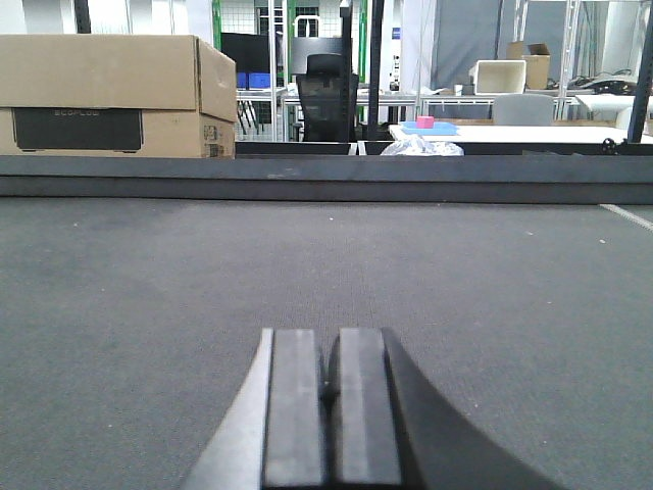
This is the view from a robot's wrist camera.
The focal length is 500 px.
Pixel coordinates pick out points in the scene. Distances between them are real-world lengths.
The Euclidean distance from the spot at (192, 417) to the spot at (531, 202) measures 71.3 cm.
The estimated depth of the spot at (531, 202) from the camera is 88.1 cm.
Taking depth into account, the spot at (458, 290) and the spot at (516, 407) are 20.1 cm apart.
From where the picture was taken, the spot at (518, 179) is about 87.1 cm away.
Along the camera's viewing axis, the spot at (192, 417) is 35.7 cm out.
Of the spot at (516, 407) and the spot at (174, 184), the one nearer the lens is the spot at (516, 407).
